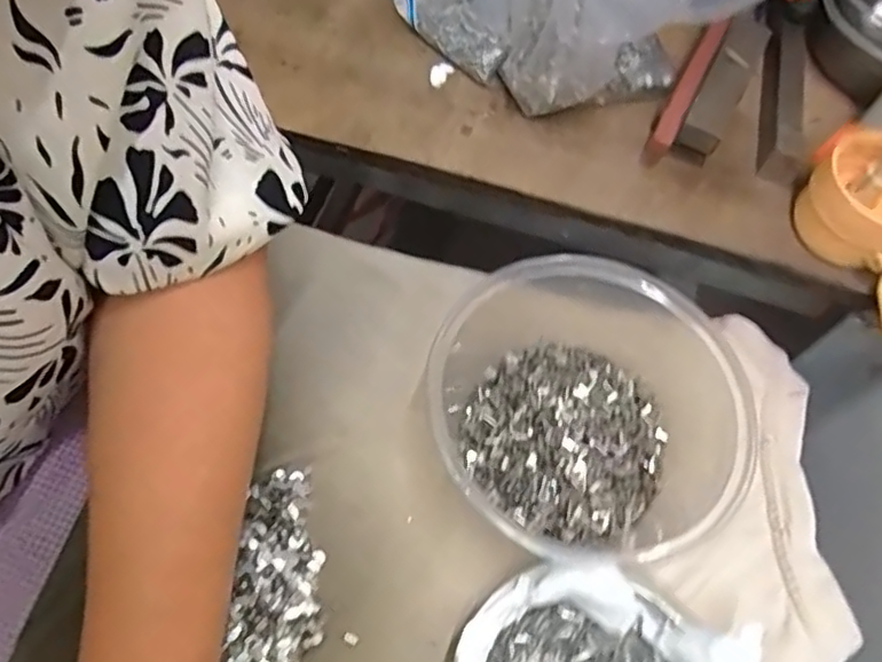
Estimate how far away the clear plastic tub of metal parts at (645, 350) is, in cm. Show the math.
Opposite edges: (426, 411), (756, 411)
True size ≈ 15.8 cm
Apparent size = 756 − 426 = 330 px
Focal length ≈ 690 px
Depth = focal length × true size ÷ apparent size = 690 × 15.8 ÷ 330 = 33.0 cm
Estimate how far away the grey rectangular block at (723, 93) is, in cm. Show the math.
Opposite edges: (754, 13), (688, 150)
True size ≈ 9.5 cm
Apparent size = √((754 − 688)² + (150 − 13)²) = 152 px
Depth = focal length × true size ÷ apparent size = 690 × 9.5 ÷ 152 = 43.1 cm
